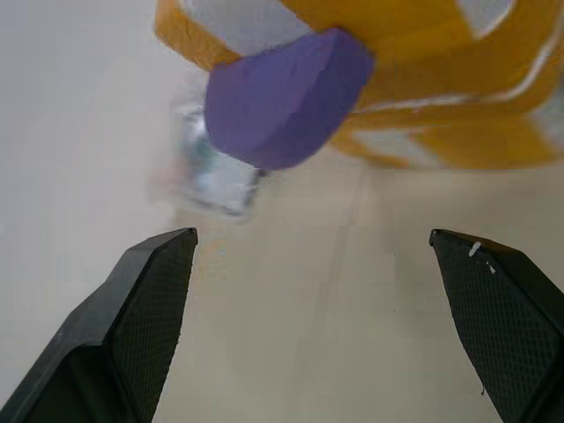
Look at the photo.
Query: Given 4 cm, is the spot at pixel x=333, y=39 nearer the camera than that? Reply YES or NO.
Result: NO
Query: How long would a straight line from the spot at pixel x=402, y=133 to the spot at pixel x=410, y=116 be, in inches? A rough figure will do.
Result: around 1 in
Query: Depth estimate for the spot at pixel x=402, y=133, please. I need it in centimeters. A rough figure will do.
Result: around 19 cm
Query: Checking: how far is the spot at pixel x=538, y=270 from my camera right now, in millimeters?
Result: around 70 mm
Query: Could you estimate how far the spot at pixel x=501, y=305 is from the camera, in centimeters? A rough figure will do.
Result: around 7 cm
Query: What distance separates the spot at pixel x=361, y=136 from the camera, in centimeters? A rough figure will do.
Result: around 20 cm
